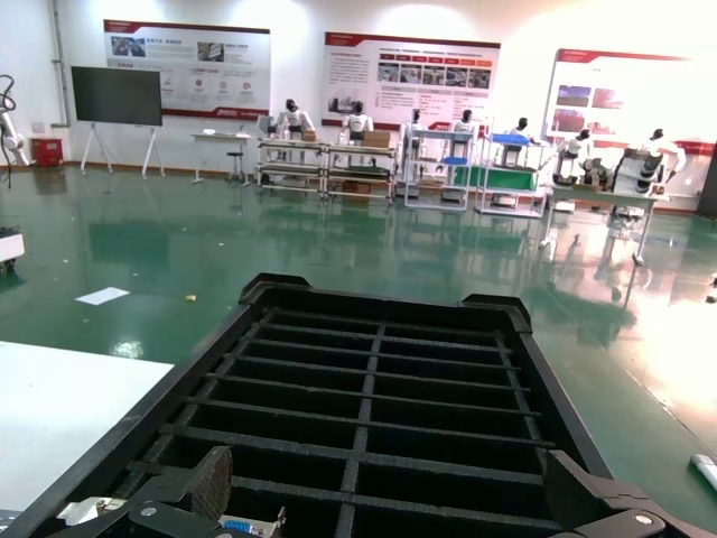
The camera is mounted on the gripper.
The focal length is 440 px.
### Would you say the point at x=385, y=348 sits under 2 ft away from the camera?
Yes

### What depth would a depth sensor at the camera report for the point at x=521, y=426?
Roughly 1.2 ft.

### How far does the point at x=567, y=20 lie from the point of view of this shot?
Somewhere near 17.9 ft.

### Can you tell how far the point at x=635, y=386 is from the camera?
The depth is 7.2 ft.

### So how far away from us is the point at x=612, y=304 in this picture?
The camera is 10.6 ft from the point at x=612, y=304.

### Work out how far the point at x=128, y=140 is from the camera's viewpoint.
It's about 21.3 ft away.

